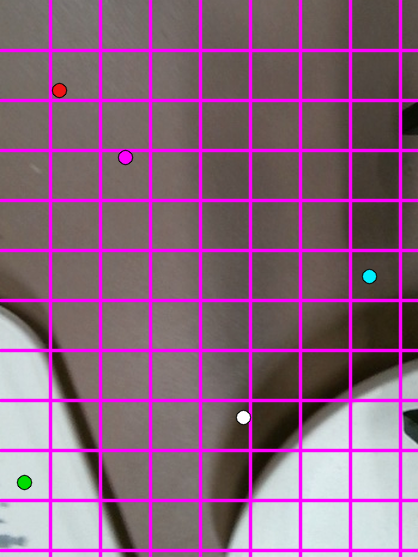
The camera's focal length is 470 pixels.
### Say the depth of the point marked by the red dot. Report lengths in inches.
About 5.6in.

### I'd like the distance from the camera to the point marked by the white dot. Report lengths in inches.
Roughly 7.7in from the viewpoint.

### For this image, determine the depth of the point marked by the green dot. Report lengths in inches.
It's about 7.4in away.

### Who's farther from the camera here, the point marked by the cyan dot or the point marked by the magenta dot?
Probably the point marked by the cyan dot.

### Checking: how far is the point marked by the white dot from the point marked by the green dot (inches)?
Approximately 3.4in.

